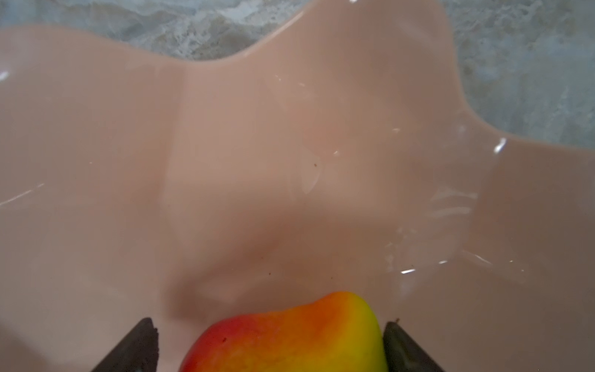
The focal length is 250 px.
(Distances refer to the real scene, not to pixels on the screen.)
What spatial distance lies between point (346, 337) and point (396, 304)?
5.5 centimetres

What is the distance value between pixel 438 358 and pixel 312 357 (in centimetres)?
7.7

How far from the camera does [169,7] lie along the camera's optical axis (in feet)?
0.404

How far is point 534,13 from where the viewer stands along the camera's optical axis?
0.153 meters

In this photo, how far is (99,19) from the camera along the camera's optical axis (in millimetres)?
118

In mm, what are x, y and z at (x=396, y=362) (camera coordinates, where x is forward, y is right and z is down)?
(81, 31, 52)

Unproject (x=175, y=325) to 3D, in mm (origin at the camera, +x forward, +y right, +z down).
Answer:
(110, -55, 59)

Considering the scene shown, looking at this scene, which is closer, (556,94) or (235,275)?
(235,275)

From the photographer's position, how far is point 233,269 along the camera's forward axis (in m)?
0.112

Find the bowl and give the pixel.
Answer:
[242, 147]

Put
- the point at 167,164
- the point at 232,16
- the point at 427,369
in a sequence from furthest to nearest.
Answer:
the point at 232,16 > the point at 167,164 > the point at 427,369

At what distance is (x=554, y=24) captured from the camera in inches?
6.09

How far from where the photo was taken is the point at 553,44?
0.505 feet

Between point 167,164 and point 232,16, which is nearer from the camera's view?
point 167,164

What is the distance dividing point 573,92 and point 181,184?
218 millimetres

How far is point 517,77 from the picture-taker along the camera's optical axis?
0.491 ft

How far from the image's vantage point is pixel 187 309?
110mm
